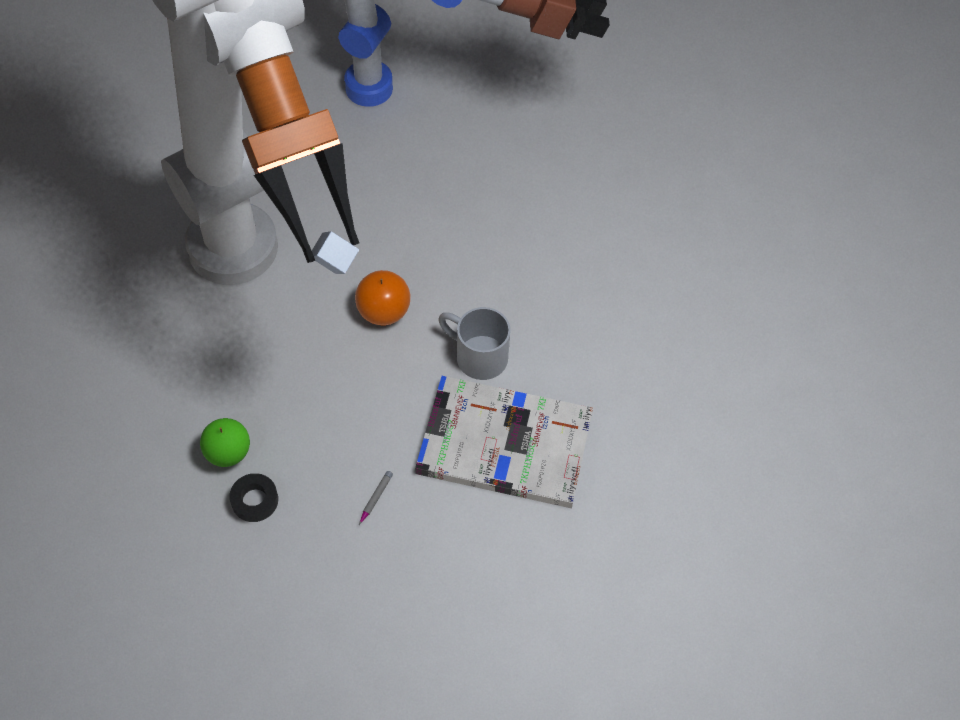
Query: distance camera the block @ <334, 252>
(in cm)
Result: about 146 cm
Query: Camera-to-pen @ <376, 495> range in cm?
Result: about 170 cm
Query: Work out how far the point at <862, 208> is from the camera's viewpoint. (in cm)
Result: about 198 cm
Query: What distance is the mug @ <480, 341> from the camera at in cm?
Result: about 184 cm
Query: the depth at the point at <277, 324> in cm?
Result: about 185 cm
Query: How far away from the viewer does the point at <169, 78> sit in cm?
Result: about 208 cm
